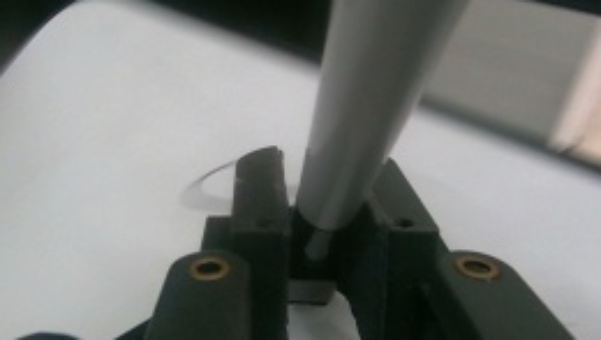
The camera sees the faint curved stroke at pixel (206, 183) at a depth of 14.4 centimetres.
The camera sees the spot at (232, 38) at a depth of 16.7 centimetres.
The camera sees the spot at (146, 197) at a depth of 14.7 centimetres.
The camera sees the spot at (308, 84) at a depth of 15.0 centimetres.
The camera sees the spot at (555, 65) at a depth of 144.5 centimetres.
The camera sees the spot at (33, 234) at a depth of 15.4 centimetres.
